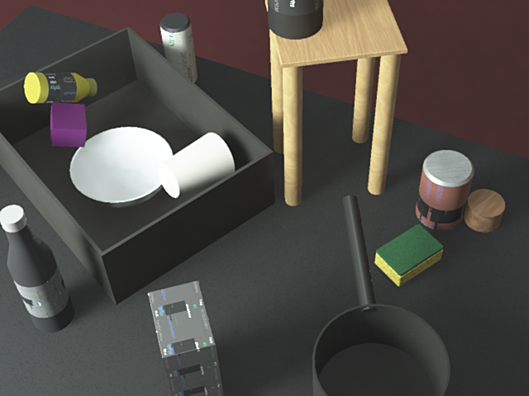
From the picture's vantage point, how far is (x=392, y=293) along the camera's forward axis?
1.186m

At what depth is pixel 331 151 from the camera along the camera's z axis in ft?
4.512

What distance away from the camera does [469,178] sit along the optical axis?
1.183 metres

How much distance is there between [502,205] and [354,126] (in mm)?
281

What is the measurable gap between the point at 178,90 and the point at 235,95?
137mm

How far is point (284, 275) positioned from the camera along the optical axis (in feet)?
3.976

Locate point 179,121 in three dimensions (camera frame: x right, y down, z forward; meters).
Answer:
(-0.149, -0.135, 1.430)

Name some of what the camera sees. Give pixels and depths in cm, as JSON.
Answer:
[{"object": "sponge", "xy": [408, 254], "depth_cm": 119.0}, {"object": "can", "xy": [444, 189], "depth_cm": 118.2}]

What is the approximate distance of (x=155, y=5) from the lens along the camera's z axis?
2.982 metres

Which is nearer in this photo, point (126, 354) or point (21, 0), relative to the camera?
point (126, 354)

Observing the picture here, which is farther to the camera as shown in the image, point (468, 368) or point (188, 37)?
point (188, 37)

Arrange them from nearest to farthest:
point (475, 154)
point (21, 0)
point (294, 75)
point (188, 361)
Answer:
1. point (188, 361)
2. point (294, 75)
3. point (475, 154)
4. point (21, 0)

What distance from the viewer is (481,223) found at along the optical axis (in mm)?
1238

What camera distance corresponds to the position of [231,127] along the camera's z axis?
127.5 centimetres

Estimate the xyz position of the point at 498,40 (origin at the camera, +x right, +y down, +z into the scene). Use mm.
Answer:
(802, -541, 2790)

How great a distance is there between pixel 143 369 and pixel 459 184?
521 mm

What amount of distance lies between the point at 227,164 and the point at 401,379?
412 millimetres

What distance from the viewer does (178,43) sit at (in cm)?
140.8
